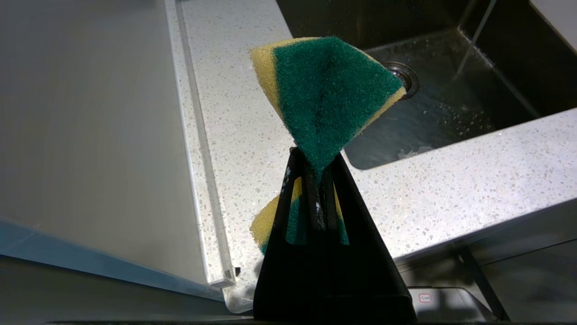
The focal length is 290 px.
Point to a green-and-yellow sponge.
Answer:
(324, 90)

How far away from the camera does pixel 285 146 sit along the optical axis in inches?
11.32
